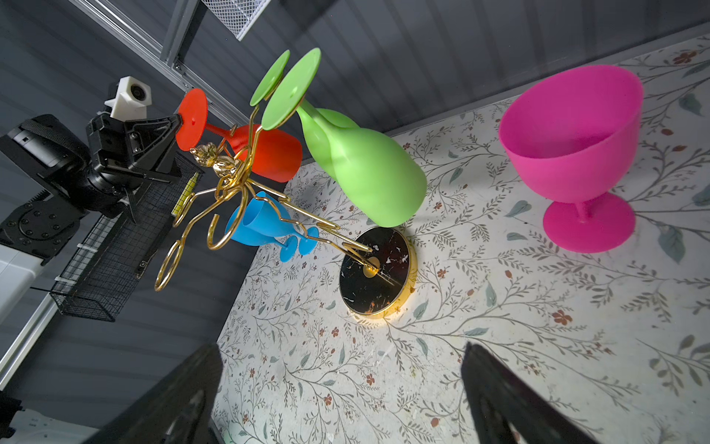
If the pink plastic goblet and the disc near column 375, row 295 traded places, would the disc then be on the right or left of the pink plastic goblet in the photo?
right

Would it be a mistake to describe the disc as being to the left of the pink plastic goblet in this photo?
no

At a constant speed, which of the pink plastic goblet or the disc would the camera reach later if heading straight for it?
the disc

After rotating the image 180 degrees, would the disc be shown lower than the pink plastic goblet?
no

